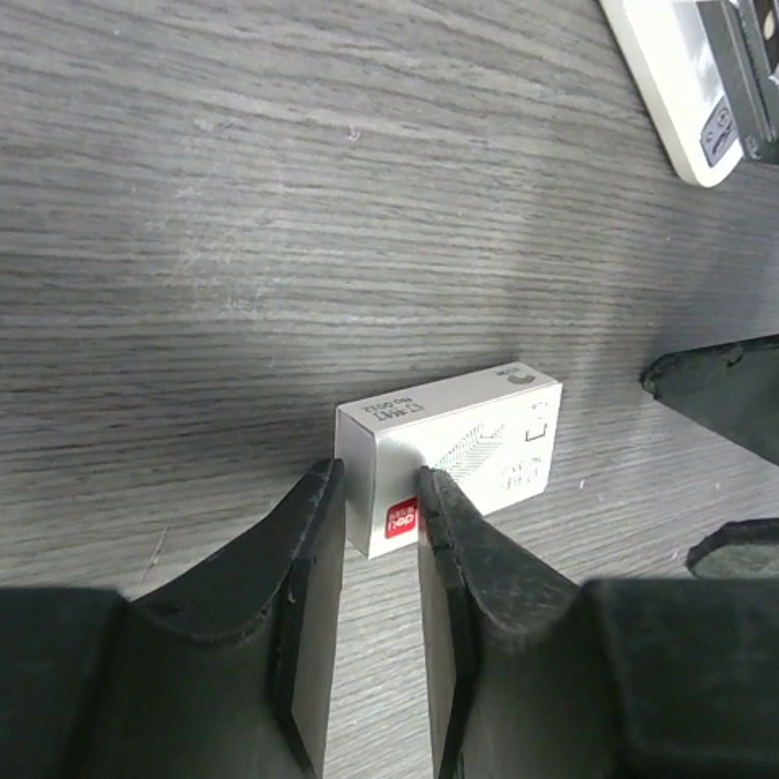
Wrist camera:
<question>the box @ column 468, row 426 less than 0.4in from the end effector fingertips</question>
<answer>Nope.</answer>
